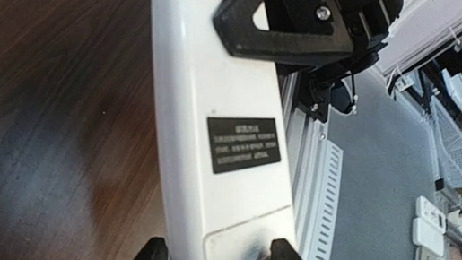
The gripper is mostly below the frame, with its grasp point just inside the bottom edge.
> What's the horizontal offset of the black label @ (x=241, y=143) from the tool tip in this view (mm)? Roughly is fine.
right by 7 mm
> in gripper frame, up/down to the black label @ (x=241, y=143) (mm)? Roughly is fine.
up by 34 mm
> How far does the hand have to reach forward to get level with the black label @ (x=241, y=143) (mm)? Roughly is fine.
around 17 mm
